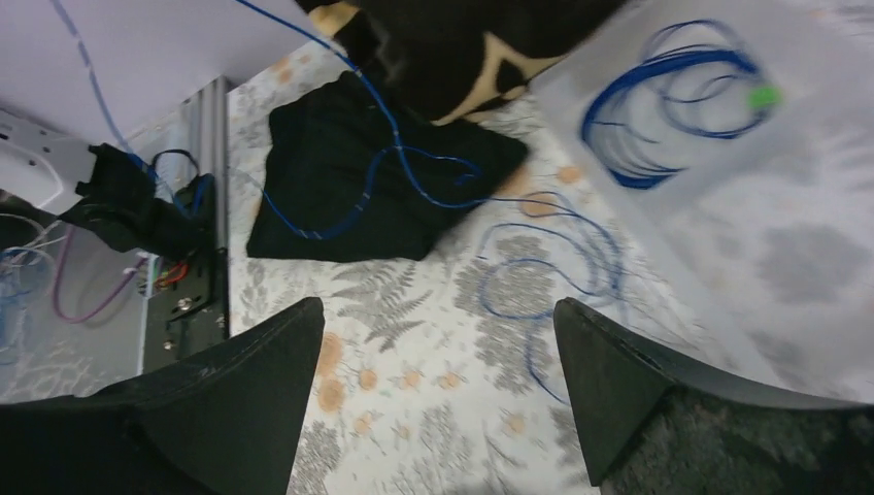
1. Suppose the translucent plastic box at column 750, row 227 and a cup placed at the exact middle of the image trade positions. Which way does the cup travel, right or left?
Right.
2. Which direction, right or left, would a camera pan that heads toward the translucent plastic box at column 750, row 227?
Right.
